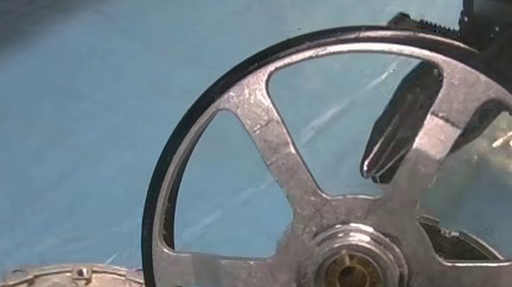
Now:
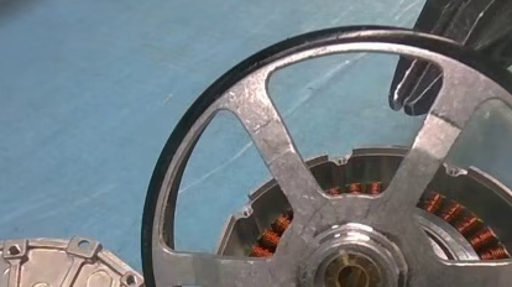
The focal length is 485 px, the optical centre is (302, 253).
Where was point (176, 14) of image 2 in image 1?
[185, 49]
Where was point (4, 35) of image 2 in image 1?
[21, 65]
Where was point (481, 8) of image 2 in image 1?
hidden
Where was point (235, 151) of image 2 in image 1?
[246, 189]
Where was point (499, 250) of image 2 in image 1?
out of view
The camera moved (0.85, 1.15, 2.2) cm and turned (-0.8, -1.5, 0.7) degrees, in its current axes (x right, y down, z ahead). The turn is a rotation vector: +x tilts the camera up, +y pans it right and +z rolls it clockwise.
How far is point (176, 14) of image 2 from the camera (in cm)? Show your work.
Match in image 1: (185, 49)
Lens distortion: too large to triangulate
Depth ≈ 32.3 cm
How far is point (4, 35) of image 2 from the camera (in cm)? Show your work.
Match in image 1: (21, 65)
Lens distortion: too large to triangulate
Depth ≈ 32.3 cm
